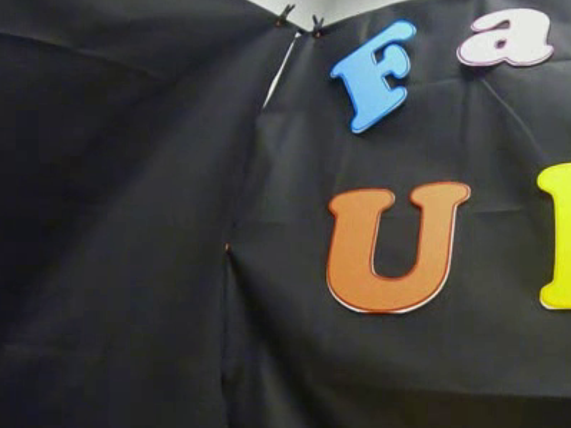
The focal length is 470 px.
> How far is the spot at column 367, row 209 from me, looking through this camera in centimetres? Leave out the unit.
99
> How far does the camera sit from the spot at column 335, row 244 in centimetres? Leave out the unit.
100
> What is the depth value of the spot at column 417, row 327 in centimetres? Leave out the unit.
79
